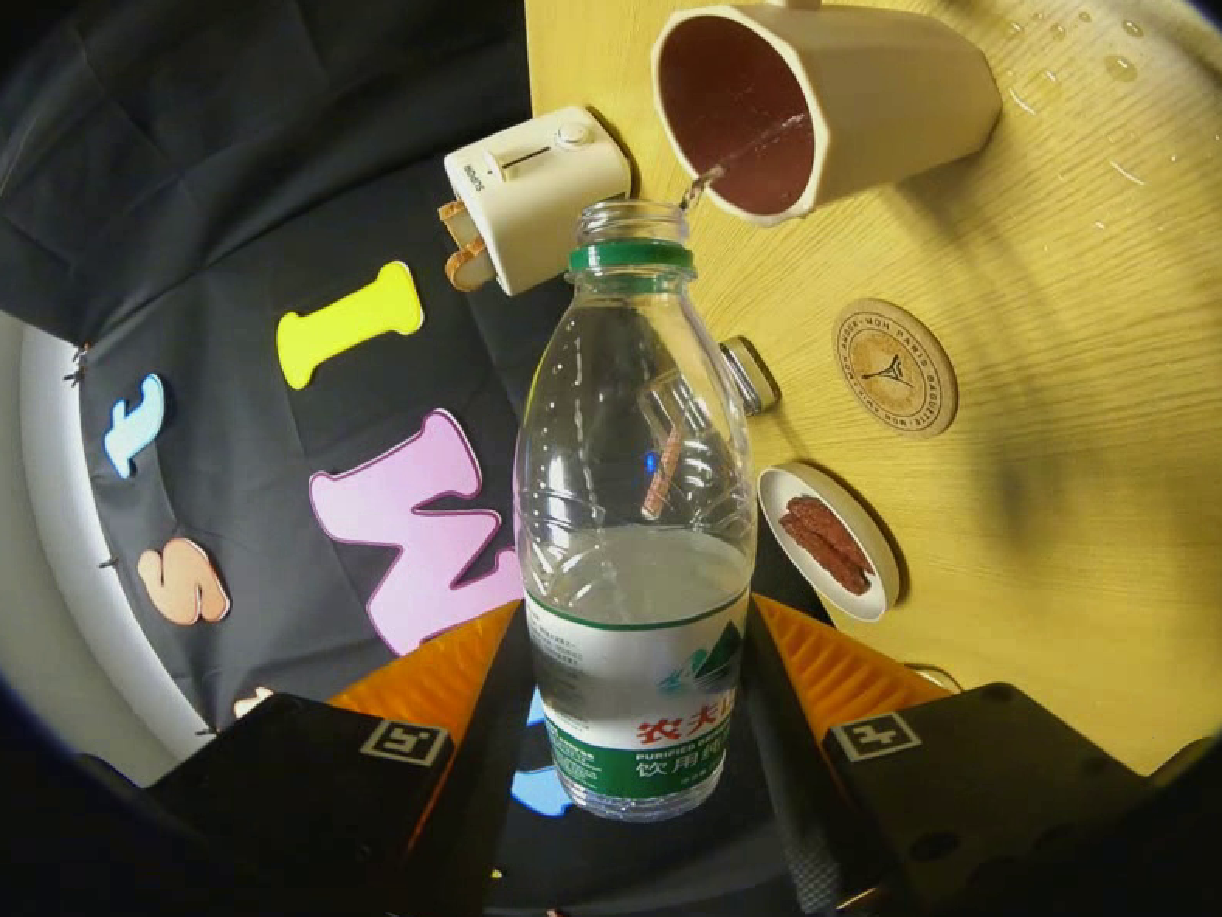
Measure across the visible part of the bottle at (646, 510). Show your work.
True size ≈ 5.5 cm
Edges: (514, 510), (755, 510)
Size in the image = 755 − 514 = 241 px
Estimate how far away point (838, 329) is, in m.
0.30
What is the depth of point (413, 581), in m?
0.62
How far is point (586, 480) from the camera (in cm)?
10.2
